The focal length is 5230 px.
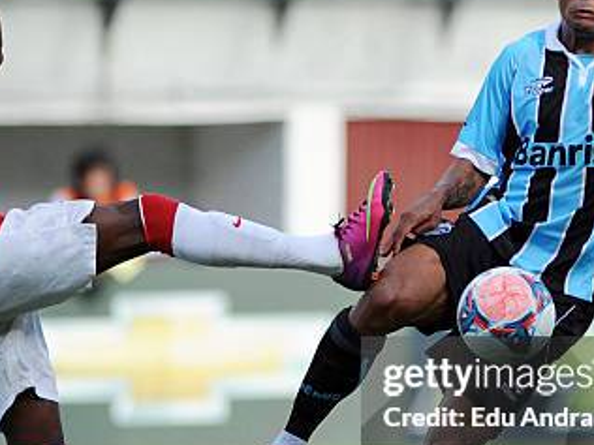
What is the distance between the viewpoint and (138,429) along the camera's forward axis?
35920 mm

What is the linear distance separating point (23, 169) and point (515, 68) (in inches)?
1253

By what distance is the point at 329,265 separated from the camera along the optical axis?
1786cm

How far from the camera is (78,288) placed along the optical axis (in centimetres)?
1813

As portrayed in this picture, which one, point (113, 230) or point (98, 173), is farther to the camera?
point (98, 173)

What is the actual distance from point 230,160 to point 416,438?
17669 mm

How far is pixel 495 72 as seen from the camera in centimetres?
1887

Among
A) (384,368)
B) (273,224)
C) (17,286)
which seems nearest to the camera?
(17,286)

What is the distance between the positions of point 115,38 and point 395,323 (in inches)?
1169

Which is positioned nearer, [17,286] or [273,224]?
[17,286]

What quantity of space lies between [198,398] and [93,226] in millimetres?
18126

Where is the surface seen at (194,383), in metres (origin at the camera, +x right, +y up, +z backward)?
(-0.71, -1.12, -36.11)

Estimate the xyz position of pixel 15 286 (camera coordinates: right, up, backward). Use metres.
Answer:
(-0.97, -0.22, -18.01)

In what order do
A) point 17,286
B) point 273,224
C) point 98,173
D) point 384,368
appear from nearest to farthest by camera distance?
point 17,286, point 384,368, point 98,173, point 273,224

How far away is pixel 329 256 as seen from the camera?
703 inches

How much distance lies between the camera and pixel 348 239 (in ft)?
58.8

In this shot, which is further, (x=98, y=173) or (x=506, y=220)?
(x=98, y=173)

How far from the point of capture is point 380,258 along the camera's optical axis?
1821 centimetres

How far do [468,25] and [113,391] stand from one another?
1402cm

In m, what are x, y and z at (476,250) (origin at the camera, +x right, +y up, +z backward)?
(0.64, -0.10, -18.57)

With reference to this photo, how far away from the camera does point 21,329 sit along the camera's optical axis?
1872 cm

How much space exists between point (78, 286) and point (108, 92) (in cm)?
3001

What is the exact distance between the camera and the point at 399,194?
48.1 m
